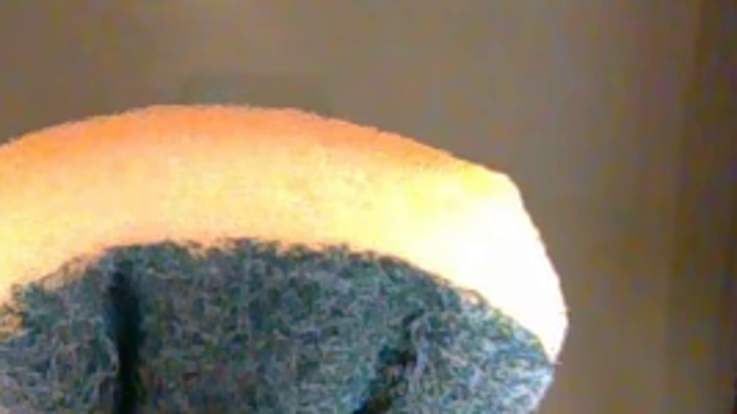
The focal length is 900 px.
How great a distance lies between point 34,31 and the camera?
128 mm

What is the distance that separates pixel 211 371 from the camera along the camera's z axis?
69mm

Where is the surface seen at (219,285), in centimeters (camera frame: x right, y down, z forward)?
(-1.1, 0.6, 6.6)

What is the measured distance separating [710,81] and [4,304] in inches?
4.51

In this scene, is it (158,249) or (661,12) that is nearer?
(158,249)

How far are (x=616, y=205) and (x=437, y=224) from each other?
0.259 ft

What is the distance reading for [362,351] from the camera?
7.1 cm

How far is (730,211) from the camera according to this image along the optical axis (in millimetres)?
145

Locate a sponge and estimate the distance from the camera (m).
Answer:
(241, 354), 0.068 m

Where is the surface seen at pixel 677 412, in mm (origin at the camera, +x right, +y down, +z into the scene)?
(48, 32, 146)

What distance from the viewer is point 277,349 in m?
0.069

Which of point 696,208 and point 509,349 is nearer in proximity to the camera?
point 509,349

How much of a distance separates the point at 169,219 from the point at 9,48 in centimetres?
7.6

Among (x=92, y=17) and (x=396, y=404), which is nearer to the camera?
(x=396, y=404)

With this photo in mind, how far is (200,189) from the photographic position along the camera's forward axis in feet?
0.220

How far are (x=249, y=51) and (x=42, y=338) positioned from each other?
7.6 centimetres

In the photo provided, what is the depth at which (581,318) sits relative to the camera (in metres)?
0.143

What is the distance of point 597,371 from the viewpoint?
0.144 metres
